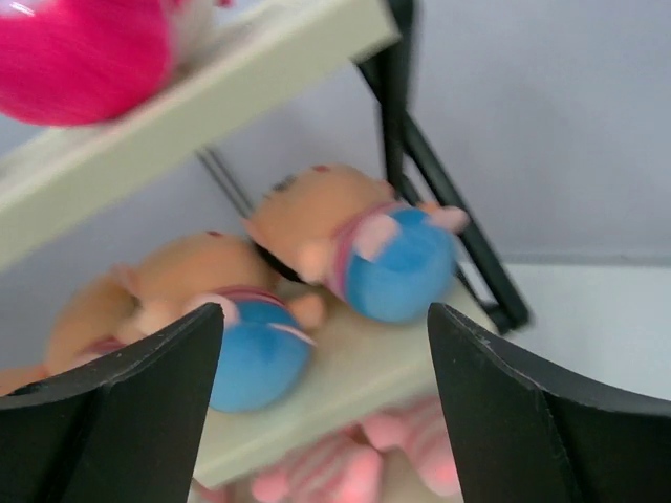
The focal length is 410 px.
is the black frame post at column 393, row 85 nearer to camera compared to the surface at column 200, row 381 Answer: Nope
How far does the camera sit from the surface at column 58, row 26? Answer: 16.3 centimeters
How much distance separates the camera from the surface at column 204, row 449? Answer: 28.4 centimeters
